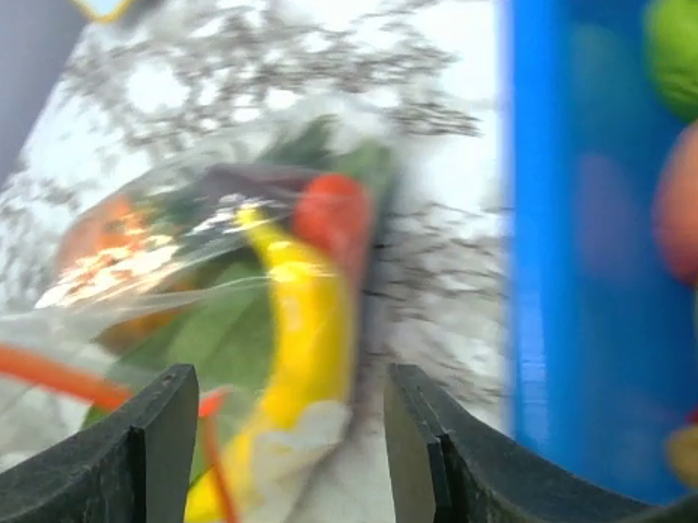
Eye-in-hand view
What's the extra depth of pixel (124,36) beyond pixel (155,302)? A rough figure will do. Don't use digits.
Thirty-one centimetres
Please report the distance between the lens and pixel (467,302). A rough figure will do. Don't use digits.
Thirty-two centimetres
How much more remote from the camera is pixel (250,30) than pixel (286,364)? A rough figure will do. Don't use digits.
Twenty-four centimetres
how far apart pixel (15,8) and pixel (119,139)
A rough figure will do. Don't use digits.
Twenty-five centimetres
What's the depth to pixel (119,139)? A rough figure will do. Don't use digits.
Fifty-nine centimetres
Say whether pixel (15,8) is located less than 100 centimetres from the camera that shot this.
Yes
